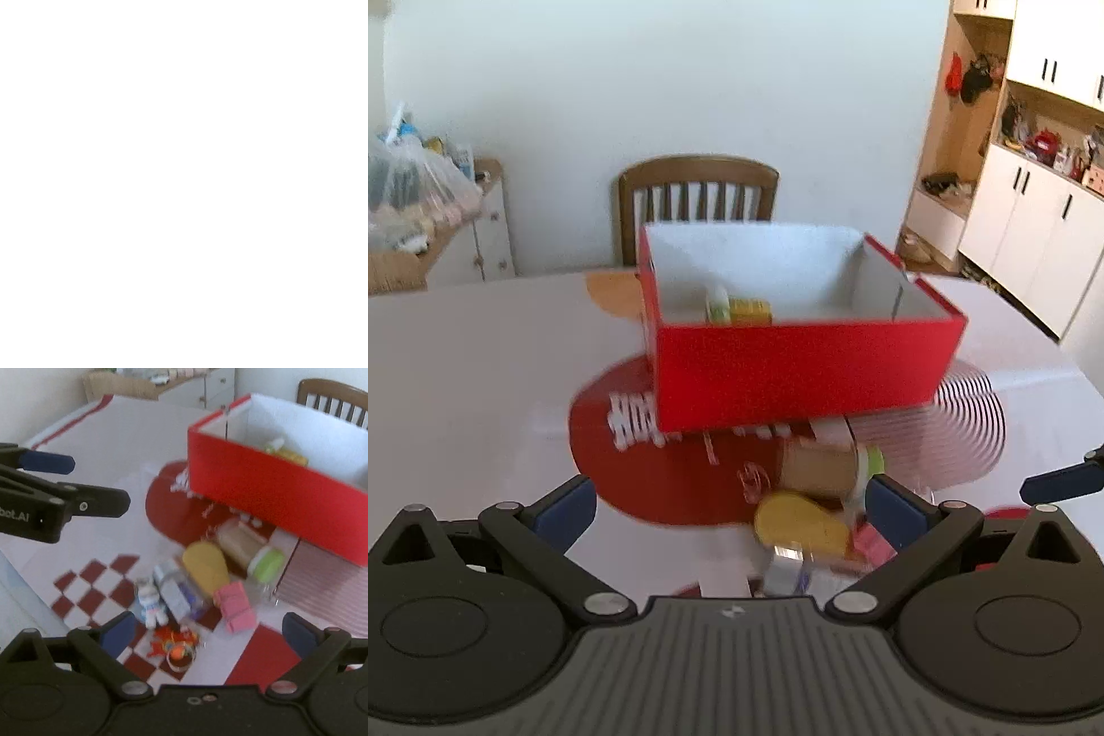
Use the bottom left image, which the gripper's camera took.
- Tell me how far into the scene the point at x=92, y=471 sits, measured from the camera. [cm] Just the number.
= 45.3
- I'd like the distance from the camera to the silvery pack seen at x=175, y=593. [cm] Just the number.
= 25.1
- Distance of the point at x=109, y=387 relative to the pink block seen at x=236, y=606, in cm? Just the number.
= 79.3
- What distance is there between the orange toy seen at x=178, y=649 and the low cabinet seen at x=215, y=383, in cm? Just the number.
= 101.4
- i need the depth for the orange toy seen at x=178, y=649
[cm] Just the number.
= 24.2
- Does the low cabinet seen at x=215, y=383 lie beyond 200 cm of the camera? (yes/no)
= No.
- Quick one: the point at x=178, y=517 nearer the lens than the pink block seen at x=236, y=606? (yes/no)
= No.
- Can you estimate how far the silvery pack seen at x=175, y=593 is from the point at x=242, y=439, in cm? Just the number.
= 34.8
